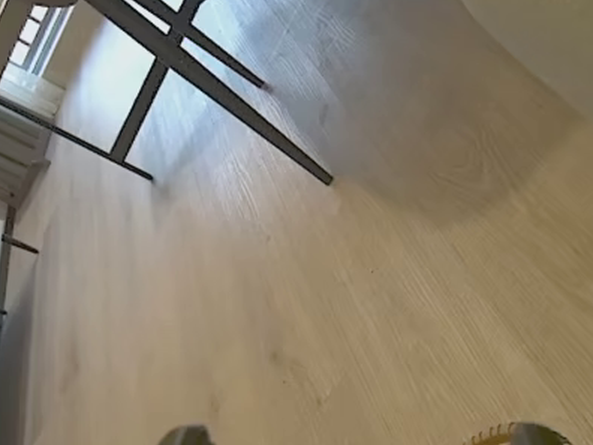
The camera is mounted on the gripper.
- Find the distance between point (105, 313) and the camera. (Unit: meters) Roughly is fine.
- 1.82 meters
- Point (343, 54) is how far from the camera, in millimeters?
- 1258 millimeters
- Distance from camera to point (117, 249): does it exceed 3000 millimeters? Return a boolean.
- false
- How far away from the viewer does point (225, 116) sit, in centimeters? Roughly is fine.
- 165 centimeters
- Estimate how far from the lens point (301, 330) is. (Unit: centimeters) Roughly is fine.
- 102 centimeters
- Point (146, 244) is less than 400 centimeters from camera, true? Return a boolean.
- true
